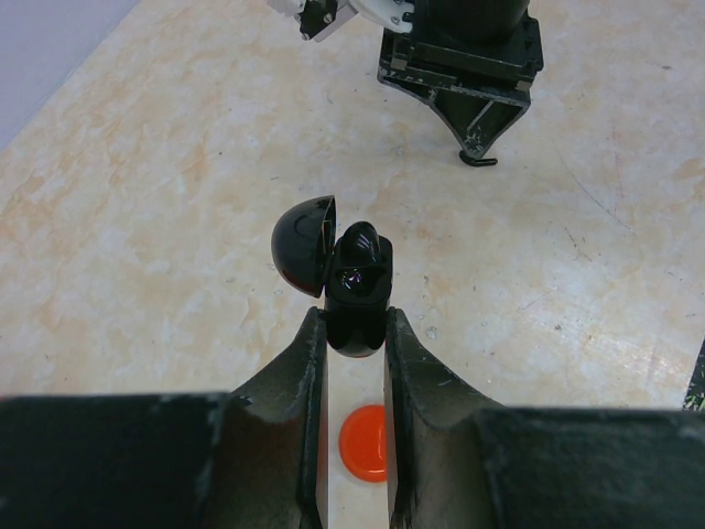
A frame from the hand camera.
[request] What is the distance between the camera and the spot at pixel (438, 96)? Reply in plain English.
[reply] The range from the camera to the spot at pixel (438, 96) is 29.3 centimetres.
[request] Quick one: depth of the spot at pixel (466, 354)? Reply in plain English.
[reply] Along the camera's viewing axis, the spot at pixel (466, 354) is 31.2 centimetres out.
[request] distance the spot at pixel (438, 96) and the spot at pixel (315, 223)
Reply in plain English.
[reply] A straight line from the spot at pixel (438, 96) to the spot at pixel (315, 223) would be 20.4 centimetres long.
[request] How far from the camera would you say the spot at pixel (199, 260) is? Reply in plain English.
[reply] The spot at pixel (199, 260) lies at roughly 38.6 centimetres from the camera.
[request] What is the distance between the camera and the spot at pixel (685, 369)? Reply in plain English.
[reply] The z-distance from the camera to the spot at pixel (685, 369) is 28.2 centimetres.
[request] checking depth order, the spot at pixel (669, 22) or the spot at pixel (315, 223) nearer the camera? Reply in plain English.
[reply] The spot at pixel (669, 22) and the spot at pixel (315, 223) differ in depth, and the closer of them is the spot at pixel (315, 223).
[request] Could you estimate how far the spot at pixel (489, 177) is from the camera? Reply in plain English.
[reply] From where the picture was taken, the spot at pixel (489, 177) is about 36.5 centimetres away.
